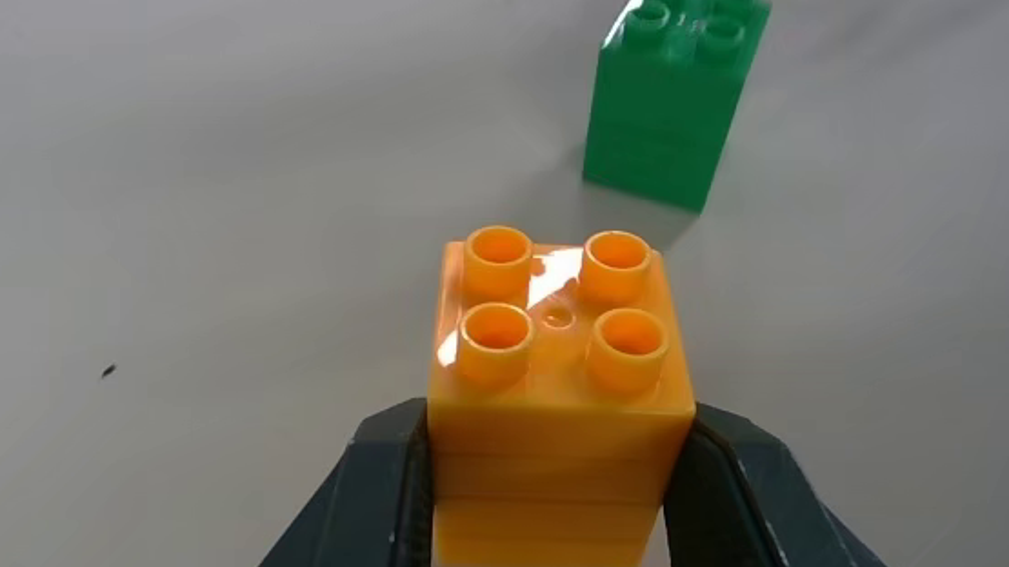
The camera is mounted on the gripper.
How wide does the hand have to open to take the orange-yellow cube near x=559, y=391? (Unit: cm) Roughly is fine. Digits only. 3
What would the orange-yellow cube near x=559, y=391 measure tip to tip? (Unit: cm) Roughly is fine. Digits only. 5
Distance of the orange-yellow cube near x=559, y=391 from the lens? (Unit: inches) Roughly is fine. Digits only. 3
